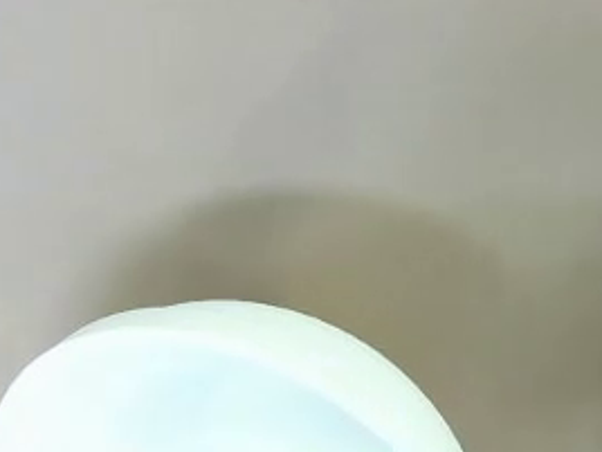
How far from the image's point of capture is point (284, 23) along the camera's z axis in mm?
165

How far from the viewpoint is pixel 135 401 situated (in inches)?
6.27

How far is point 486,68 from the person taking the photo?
0.521 feet

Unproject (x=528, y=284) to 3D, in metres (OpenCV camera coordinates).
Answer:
(0.049, 0.012, 0.172)

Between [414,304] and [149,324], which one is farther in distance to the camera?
[414,304]

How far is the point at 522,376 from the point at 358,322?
40 millimetres

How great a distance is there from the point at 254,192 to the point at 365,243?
0.03 m

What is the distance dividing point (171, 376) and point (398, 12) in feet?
0.28

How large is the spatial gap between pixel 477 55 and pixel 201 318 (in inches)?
2.91

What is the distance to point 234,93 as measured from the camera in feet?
0.56

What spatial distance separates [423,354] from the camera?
183 mm

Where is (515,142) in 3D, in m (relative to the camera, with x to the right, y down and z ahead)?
(0.043, -0.018, 0.162)

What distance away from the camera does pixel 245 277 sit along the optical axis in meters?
0.19

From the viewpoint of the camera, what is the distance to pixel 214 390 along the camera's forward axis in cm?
15.8

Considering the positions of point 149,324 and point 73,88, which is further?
point 73,88

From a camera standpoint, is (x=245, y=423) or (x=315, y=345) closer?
(x=315, y=345)

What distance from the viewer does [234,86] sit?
0.17m

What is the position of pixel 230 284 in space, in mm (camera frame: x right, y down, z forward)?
(-16, 13, 188)

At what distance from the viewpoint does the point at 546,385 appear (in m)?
0.18

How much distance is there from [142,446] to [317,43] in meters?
0.09
